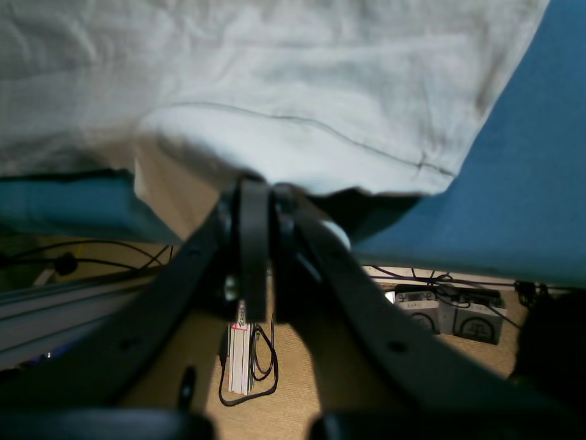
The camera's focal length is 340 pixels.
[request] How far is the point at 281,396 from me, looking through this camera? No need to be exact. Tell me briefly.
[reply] About 100 cm.
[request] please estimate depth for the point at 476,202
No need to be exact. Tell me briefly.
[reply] Close to 20 cm.
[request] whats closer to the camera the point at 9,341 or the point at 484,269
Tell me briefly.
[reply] The point at 484,269 is nearer.
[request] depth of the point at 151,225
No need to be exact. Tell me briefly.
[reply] Close to 25 cm.
